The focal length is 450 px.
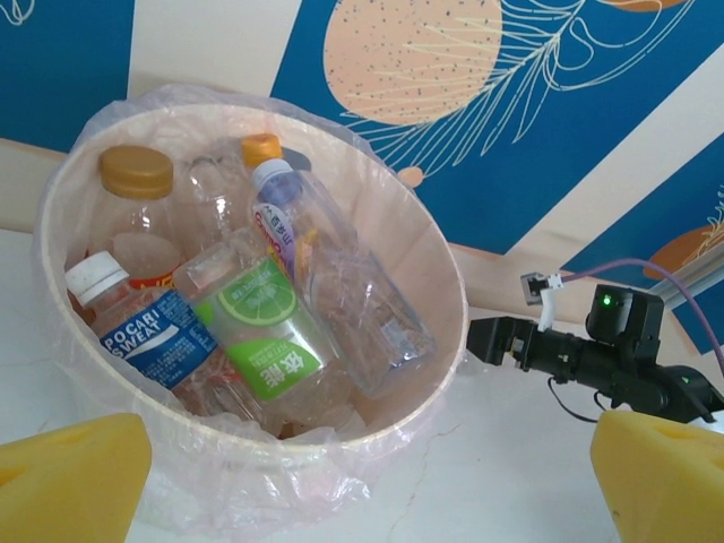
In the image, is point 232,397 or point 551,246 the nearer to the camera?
point 232,397

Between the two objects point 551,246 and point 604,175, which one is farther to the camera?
point 551,246

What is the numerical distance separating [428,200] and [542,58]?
0.208m

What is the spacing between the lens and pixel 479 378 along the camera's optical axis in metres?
0.694

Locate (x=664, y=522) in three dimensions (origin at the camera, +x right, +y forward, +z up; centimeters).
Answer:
(5.0, 7.4, -4.2)

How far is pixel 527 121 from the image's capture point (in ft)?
1.661

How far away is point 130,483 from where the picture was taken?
0.297 ft

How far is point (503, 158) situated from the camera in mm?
546

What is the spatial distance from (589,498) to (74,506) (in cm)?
74.7

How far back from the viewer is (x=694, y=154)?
22.97 inches

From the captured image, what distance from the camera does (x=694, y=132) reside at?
1.820 feet

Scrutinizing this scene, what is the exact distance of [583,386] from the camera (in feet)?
2.596

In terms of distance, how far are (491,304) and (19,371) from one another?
69.0 cm

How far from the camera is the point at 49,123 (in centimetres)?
42.7

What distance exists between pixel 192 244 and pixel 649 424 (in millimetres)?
314

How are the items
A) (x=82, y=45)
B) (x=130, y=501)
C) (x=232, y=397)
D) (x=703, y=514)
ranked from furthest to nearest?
(x=82, y=45), (x=232, y=397), (x=130, y=501), (x=703, y=514)

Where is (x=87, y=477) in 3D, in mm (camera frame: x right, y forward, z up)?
(-47, 76, -36)

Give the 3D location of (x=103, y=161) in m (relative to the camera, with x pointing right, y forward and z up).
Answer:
(-0.154, 0.263, 0.065)

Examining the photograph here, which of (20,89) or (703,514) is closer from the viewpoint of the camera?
(703,514)

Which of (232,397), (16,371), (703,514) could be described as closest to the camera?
(703,514)

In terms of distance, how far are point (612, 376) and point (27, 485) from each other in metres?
0.555

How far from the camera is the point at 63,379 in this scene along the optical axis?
0.442 metres

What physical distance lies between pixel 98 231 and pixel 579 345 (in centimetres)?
51.5
